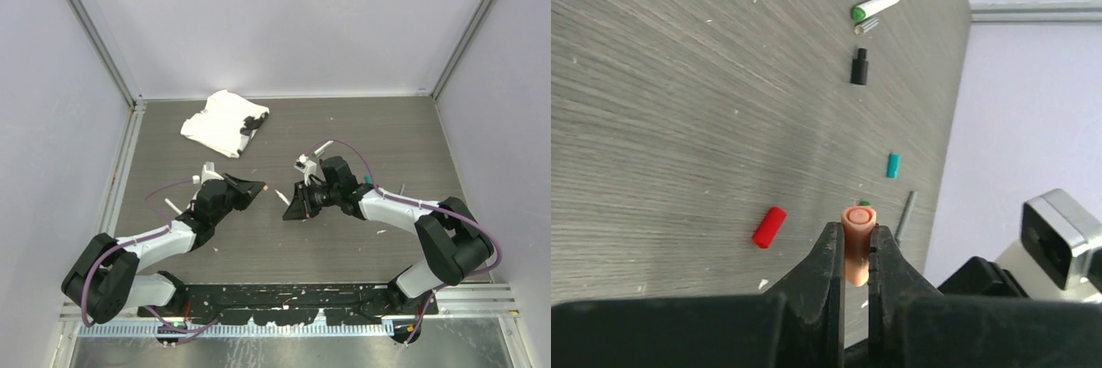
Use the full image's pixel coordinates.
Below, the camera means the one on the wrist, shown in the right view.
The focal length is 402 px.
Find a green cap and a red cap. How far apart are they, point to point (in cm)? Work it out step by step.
Green cap: at (859, 14), depth ≈ 36.2 cm
Red cap: at (769, 227), depth ≈ 28.7 cm
Difference in the image plane ≈ 19.6 cm
Depth difference = 36.2 − 28.7 = 7.5 cm
Total distance = √(difference in the image plane² + depth difference²) = √(19.6² + 7.5²) = 21.0 cm
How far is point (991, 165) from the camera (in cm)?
77.5
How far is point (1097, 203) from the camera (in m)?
0.700
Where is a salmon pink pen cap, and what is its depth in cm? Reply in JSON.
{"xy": [857, 232], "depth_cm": 13.0}
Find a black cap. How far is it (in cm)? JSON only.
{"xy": [859, 66], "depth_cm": 37.5}
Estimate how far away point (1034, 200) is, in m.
0.219
